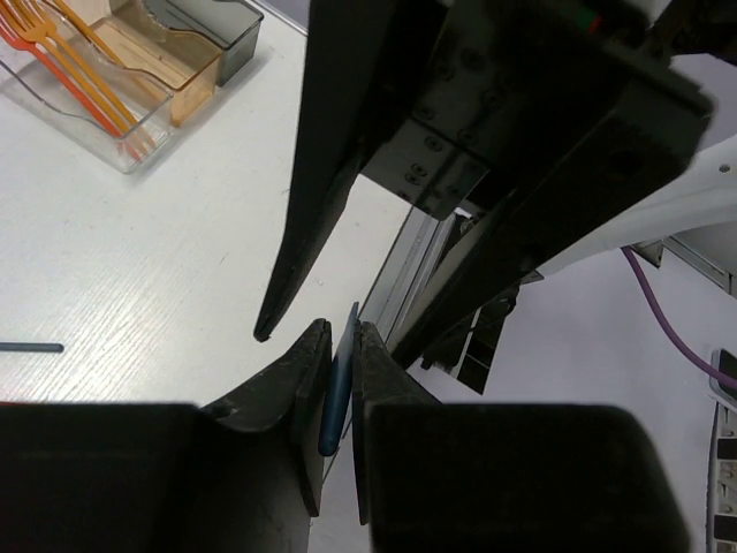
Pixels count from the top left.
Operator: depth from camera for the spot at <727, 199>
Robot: 341mm.
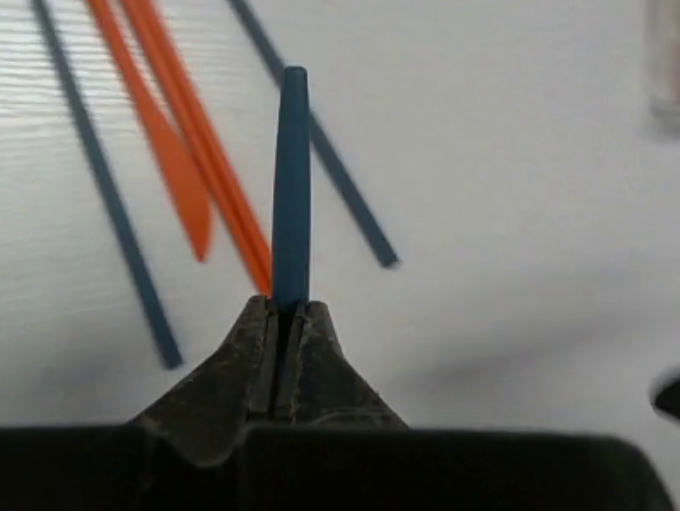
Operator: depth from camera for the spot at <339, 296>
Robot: 295mm.
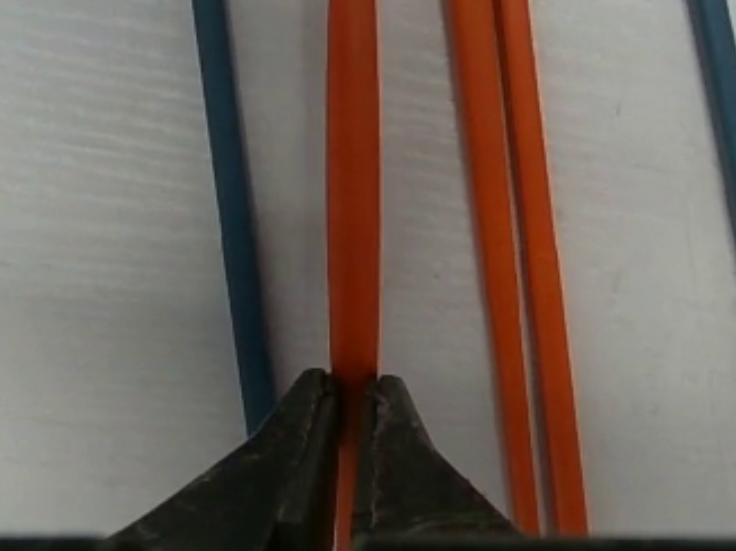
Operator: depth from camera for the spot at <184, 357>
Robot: 160mm.
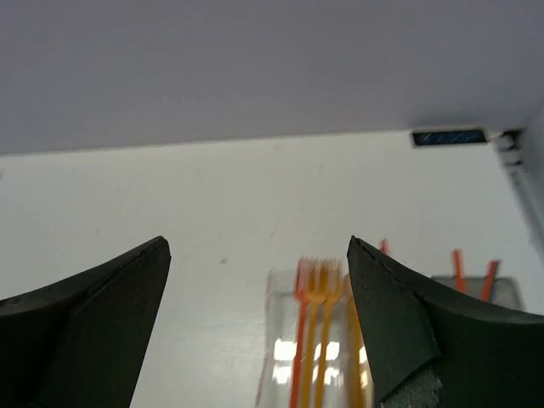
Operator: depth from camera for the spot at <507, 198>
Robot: 447mm.
